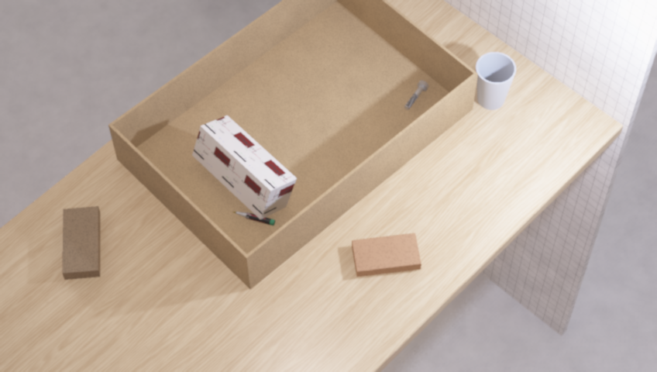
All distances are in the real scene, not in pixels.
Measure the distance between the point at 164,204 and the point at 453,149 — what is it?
58.0 centimetres

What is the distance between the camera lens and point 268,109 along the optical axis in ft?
8.874

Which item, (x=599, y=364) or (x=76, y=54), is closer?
(x=599, y=364)

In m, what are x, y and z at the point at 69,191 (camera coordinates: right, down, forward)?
(-0.506, 0.011, 2.606)

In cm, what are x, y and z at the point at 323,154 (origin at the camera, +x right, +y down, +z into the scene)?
(-1.0, -6.2, 264.5)

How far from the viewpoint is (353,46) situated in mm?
2791

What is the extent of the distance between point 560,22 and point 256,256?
0.763 metres

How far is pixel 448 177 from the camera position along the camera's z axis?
261.8 cm

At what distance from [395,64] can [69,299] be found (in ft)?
2.702

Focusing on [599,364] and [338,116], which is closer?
[338,116]

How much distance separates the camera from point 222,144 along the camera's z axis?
254.3 centimetres

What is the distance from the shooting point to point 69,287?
8.178ft

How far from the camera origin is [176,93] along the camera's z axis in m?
2.635

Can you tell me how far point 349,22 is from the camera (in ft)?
9.270

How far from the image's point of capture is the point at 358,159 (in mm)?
2639

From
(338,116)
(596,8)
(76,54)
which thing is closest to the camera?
(596,8)

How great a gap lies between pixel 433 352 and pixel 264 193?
111.1 cm
